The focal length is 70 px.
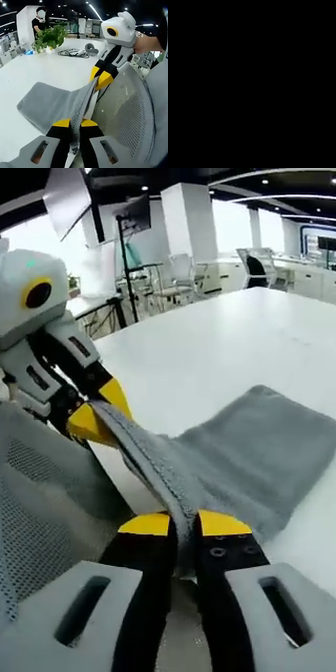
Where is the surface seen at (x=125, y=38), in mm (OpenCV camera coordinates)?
(88, -94, 115)

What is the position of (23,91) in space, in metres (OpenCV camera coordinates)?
(-0.314, 0.040, 0.290)

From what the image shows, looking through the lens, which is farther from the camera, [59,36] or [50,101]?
[59,36]

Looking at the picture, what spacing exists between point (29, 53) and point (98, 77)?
3.241 ft

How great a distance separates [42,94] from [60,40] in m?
0.545

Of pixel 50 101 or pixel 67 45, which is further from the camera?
pixel 67 45

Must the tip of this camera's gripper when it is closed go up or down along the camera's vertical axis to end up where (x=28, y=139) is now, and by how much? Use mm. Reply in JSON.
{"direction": "down", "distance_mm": 136}

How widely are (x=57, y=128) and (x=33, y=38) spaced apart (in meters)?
3.347

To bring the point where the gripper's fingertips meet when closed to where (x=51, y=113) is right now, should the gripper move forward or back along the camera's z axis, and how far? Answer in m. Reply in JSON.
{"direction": "forward", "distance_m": 0.110}

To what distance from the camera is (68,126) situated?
8.1 cm

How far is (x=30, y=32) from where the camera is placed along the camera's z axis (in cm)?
181.7

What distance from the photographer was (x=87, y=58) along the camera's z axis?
61.3cm

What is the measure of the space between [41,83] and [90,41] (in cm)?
135.9

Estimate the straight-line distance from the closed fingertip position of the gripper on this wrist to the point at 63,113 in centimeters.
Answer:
13.5

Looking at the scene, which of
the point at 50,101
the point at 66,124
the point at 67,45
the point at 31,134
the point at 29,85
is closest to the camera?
the point at 66,124

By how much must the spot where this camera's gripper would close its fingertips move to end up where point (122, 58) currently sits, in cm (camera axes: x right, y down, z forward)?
(9.7, -10.8, 1.9)

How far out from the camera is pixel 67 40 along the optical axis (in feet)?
4.233

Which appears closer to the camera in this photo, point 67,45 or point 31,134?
point 31,134

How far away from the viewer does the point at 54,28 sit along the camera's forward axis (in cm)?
53.0

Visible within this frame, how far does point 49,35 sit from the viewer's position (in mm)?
537

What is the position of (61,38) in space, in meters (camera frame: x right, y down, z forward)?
(-0.202, -0.434, 0.591)

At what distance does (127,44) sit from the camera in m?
0.128

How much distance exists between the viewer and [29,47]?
83.07 inches

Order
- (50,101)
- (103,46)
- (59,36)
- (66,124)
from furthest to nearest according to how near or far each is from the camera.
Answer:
(103,46) → (59,36) → (50,101) → (66,124)

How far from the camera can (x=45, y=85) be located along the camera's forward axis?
325 millimetres

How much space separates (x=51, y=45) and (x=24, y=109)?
60.5 centimetres

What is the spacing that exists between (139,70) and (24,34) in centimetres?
465.5
